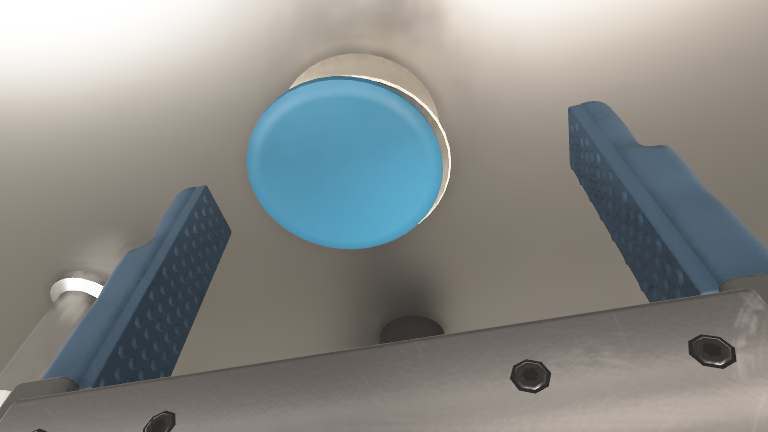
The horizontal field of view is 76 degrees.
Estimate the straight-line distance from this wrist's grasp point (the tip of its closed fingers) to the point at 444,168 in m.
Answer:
0.126

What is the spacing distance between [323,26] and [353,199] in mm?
97

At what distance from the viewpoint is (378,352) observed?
6.9 centimetres

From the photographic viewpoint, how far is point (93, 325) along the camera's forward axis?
111 mm

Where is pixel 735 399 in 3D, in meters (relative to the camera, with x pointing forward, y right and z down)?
(0.053, 0.037, 0.019)

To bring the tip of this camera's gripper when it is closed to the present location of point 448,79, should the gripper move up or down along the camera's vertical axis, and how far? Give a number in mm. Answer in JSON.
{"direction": "up", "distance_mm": 67}

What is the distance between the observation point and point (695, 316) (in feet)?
0.202

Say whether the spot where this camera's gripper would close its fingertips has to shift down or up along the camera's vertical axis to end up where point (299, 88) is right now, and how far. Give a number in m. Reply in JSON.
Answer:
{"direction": "up", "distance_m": 0.049}

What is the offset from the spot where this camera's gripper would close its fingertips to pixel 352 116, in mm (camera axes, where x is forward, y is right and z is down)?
(92, -16, -37)

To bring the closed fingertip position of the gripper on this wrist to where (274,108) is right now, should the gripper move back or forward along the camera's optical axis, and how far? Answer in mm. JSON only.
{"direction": "forward", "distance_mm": 91}

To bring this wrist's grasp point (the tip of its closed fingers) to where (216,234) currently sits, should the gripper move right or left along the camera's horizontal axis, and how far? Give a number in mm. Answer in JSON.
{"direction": "left", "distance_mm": 53}

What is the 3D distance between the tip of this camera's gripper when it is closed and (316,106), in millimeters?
103

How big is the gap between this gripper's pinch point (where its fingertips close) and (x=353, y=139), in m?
0.104

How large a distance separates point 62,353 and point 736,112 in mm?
353

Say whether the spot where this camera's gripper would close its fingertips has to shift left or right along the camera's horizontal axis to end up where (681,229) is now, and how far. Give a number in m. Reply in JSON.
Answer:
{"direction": "right", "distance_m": 0.054}

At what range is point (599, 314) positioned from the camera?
0.214 feet

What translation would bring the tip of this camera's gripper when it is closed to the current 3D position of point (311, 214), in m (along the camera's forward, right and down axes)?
(0.127, -0.041, 0.012)

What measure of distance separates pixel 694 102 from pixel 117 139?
0.356 metres

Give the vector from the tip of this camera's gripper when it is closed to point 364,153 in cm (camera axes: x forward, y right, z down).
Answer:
(10.4, -1.0, -2.0)

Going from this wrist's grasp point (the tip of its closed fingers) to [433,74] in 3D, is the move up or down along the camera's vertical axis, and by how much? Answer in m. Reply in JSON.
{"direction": "up", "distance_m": 0.069}
